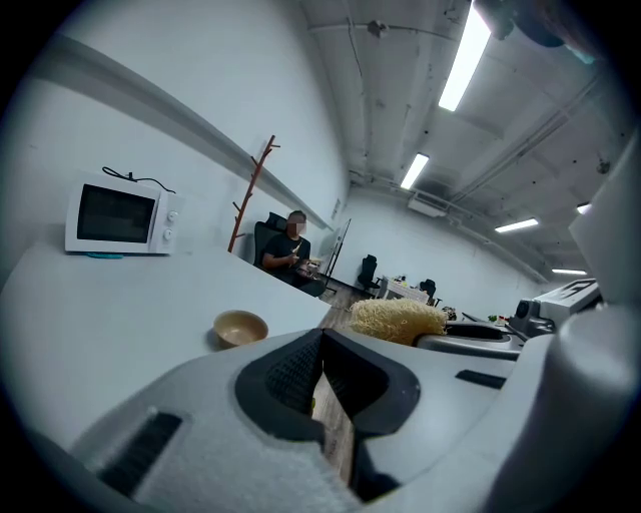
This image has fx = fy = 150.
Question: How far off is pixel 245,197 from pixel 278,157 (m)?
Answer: That's roughly 0.60 metres.

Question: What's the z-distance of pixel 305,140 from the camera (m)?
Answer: Depth: 1.59 metres.

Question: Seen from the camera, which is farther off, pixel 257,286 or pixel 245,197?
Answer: Pixel 245,197 is deeper.

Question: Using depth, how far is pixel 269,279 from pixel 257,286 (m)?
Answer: Somewhere around 0.14 metres.

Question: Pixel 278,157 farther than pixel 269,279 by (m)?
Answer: That's about 0.57 metres.

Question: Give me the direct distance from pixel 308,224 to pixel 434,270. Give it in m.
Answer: Around 3.94 metres.

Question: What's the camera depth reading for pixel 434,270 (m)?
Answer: About 3.94 metres from the camera.

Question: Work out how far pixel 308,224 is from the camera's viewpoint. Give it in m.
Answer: 2.95 metres or so.

